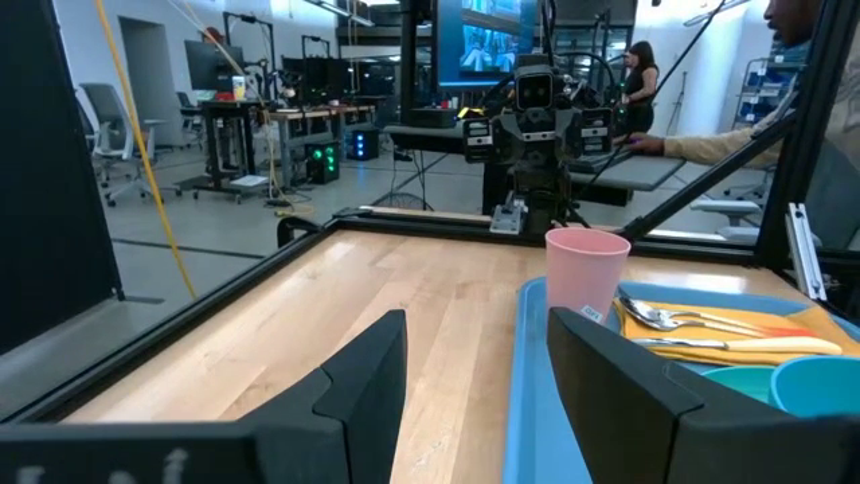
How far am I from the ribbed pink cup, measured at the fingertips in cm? 33.8 cm
